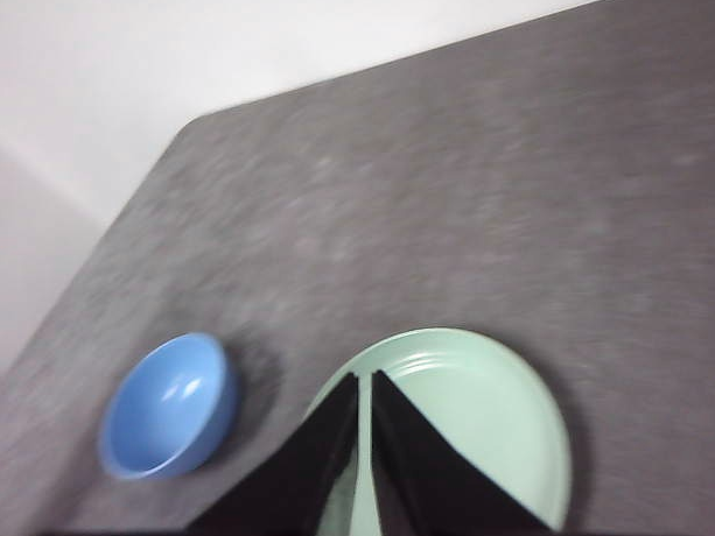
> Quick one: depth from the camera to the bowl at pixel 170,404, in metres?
0.529 metres
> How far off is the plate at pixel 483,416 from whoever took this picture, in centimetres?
37.1 centimetres
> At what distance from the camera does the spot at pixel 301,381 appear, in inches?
18.9 inches
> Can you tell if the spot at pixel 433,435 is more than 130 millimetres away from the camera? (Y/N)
N
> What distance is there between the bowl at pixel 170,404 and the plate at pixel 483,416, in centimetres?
31.8 centimetres
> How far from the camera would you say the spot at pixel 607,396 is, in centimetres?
34.2 centimetres
